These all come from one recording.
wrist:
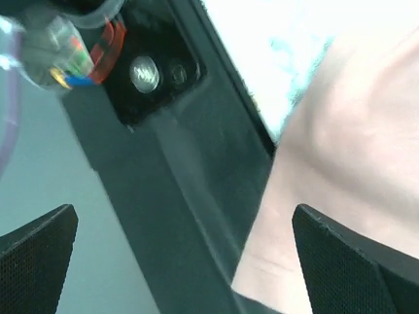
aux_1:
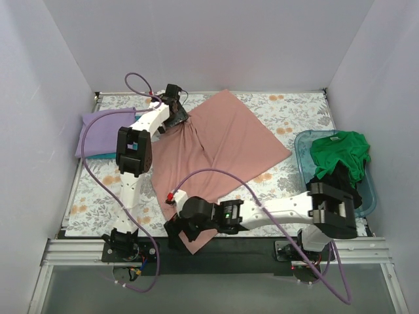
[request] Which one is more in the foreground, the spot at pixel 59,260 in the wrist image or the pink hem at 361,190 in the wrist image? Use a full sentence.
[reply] In the depth comparison of the spot at pixel 59,260 in the wrist image and the pink hem at 361,190 in the wrist image, the closer one is the spot at pixel 59,260 in the wrist image.
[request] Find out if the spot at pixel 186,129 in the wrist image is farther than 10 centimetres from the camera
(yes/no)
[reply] yes
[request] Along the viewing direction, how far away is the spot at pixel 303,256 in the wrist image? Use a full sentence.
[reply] Along the camera's viewing axis, the spot at pixel 303,256 in the wrist image is 13.9 centimetres out.
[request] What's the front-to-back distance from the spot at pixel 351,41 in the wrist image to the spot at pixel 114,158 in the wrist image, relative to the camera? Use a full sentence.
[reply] Relative to the spot at pixel 351,41 in the wrist image, the spot at pixel 114,158 in the wrist image is further back by 6.7 centimetres.
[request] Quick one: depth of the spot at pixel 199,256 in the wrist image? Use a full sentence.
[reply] The distance from the camera to the spot at pixel 199,256 in the wrist image comes out to 24.7 centimetres.
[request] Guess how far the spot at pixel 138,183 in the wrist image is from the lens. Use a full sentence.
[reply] The range from the camera to the spot at pixel 138,183 in the wrist image is 26.3 centimetres.
